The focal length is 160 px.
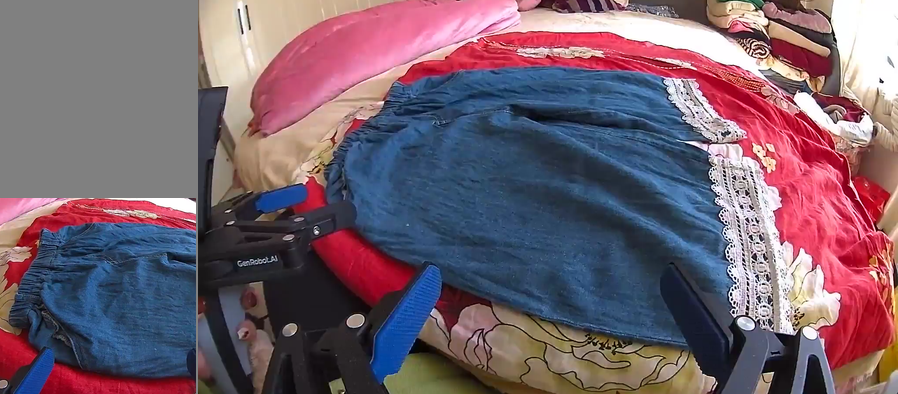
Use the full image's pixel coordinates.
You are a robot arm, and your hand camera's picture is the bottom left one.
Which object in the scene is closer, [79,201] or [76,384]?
[76,384]

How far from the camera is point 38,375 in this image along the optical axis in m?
0.084

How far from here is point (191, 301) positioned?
21.2cm

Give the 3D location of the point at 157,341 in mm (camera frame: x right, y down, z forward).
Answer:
(68, 53, 176)

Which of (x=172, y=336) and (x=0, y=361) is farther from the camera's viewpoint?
(x=172, y=336)

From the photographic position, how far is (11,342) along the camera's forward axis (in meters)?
0.157

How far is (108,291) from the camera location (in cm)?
21.9

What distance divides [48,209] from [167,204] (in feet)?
2.131

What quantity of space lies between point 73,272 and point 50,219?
249mm

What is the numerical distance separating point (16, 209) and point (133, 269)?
0.586 m

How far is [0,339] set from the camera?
15.4 centimetres

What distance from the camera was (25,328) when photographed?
17.8cm

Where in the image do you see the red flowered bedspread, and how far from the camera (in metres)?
(111, 392), 0.142 metres

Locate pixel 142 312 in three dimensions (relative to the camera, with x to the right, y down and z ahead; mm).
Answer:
(56, 20, 201)

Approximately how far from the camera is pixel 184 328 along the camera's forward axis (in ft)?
0.609

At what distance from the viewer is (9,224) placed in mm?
510

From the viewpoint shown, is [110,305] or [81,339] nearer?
[81,339]

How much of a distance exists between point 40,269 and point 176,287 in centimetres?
20.4
